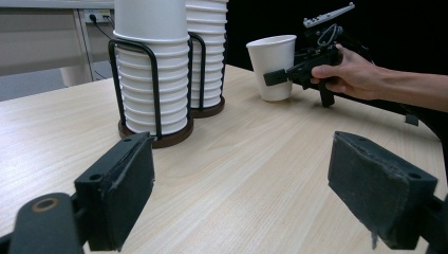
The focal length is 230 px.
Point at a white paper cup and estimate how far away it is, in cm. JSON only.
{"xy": [150, 20], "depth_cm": 23.5}
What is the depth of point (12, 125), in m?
0.32
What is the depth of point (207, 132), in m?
0.34
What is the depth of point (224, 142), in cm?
32.2
